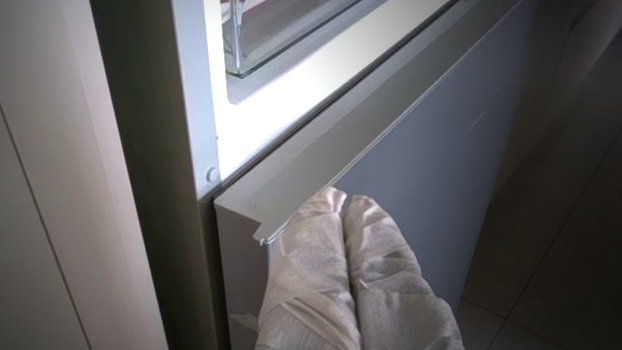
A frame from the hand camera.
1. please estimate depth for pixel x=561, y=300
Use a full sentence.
From where the picture was taken, pixel x=561, y=300 is about 1.39 m away.
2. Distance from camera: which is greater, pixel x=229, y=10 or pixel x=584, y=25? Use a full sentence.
Between pixel x=229, y=10 and pixel x=584, y=25, the object deeper in the scene is pixel x=584, y=25.
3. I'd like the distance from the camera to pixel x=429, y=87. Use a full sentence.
Looking through the camera, pixel x=429, y=87 is about 0.58 m away.
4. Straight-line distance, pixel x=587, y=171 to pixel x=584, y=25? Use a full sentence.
The distance from pixel x=587, y=171 to pixel x=584, y=25 is 0.39 m.
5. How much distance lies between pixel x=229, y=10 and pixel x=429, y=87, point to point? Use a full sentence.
The segment joining pixel x=229, y=10 and pixel x=429, y=87 has a length of 0.23 m.
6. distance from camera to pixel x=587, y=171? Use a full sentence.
From where the picture was taken, pixel x=587, y=171 is about 1.74 m away.
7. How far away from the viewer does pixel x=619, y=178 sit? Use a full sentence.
The camera is separated from pixel x=619, y=178 by 1.72 m.
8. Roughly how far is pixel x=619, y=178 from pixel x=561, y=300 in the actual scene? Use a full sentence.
The vector from pixel x=619, y=178 to pixel x=561, y=300 has a length of 0.50 m.
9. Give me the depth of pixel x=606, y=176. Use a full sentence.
Pixel x=606, y=176 is at a depth of 1.72 m.
